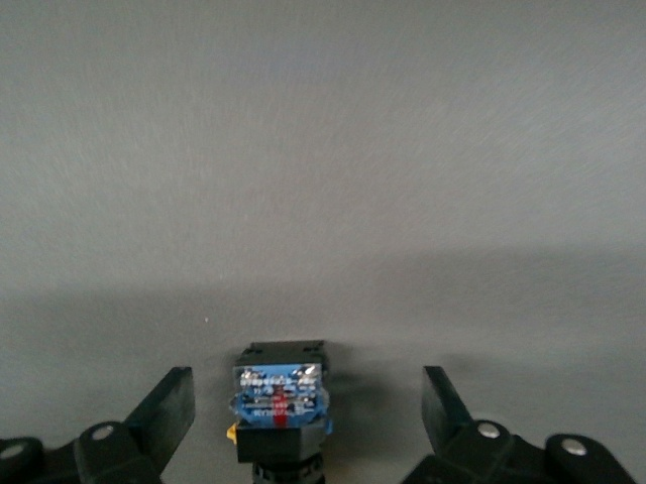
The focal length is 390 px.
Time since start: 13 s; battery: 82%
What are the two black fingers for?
Gripping objects

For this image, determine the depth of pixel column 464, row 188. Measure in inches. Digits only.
6.5

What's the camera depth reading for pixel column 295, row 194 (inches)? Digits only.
6.5

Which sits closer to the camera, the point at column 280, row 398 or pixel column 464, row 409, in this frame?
pixel column 464, row 409

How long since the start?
13 s

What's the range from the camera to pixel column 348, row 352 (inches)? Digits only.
6.7

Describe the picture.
A small black and blue object with a red stripe and a bit of yellow sits on a plain grey surface between two black gripper fingers.

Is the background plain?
Yes, it's plain grey

